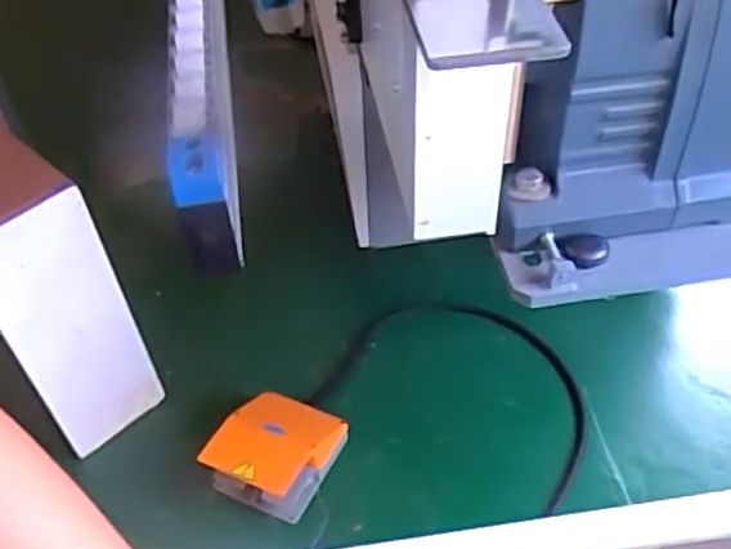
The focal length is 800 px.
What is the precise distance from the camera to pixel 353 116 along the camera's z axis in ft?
4.841

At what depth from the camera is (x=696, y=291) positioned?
73.94 inches

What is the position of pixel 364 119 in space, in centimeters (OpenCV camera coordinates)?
(0.0, -26.7, 142.5)

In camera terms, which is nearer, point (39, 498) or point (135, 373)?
point (39, 498)

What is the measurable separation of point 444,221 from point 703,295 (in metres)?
1.139

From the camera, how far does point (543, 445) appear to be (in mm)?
1529

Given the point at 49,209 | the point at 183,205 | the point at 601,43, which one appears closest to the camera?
the point at 183,205

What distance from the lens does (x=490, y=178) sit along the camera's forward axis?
93.7cm

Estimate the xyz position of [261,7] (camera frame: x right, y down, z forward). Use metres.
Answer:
(-0.257, -0.659, 2.064)

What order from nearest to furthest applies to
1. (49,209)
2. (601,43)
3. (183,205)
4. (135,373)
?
(183,205)
(601,43)
(49,209)
(135,373)

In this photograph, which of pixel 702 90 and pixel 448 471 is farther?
pixel 448 471

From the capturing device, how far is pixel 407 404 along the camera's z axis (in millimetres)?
1608

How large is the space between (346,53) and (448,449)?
2.479ft

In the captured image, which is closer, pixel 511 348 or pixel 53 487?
pixel 53 487

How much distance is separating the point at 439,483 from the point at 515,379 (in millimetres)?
268

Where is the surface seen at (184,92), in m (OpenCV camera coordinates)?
(-0.154, -0.154, 0.704)

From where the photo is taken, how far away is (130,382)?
1.503 metres

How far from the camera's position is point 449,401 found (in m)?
1.602

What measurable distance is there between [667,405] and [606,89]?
0.838 meters

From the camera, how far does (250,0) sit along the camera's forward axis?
6.889ft

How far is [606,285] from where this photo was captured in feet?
3.365

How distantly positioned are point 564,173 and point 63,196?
0.721m

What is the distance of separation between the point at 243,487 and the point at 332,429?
188 mm
